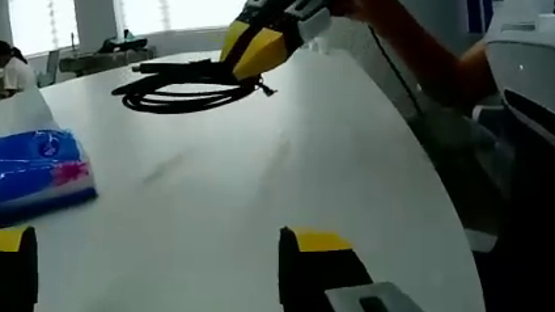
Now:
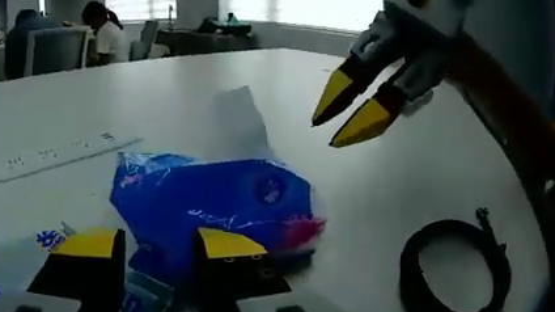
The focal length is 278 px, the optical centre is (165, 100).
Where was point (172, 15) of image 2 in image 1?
[74, 41]
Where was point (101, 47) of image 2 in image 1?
[9, 84]
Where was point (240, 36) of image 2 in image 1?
[138, 50]
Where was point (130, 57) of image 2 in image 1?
[36, 88]
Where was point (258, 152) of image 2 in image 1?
[43, 125]
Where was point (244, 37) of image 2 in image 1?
[142, 50]
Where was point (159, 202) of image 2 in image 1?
out of view
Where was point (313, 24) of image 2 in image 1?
[207, 25]
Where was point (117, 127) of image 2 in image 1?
out of view
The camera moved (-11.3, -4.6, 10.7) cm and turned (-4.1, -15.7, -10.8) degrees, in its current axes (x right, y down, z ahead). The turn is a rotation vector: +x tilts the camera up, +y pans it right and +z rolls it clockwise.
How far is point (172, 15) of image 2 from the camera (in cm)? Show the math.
Match in image 1: (74, 41)
Lens distortion: small
Without the rotation = (74, 41) rotated by (4.1, 15.7, 10.8) degrees = (166, 14)
Parallax in x = 166 - 172 = -6 px, too small to triangulate
Depth by eye ~ 338.0 cm
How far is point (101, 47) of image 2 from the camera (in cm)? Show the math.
Match in image 1: (9, 84)
Lens distortion: too large to triangulate
Depth by eye ~ 234.3 cm
